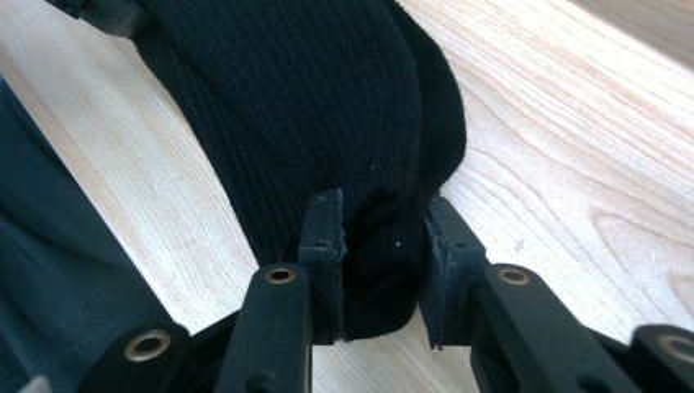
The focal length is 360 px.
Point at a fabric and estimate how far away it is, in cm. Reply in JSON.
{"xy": [310, 84], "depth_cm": 10.2}
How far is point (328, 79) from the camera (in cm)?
10.2
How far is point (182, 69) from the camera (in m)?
0.106
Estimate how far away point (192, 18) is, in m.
0.098
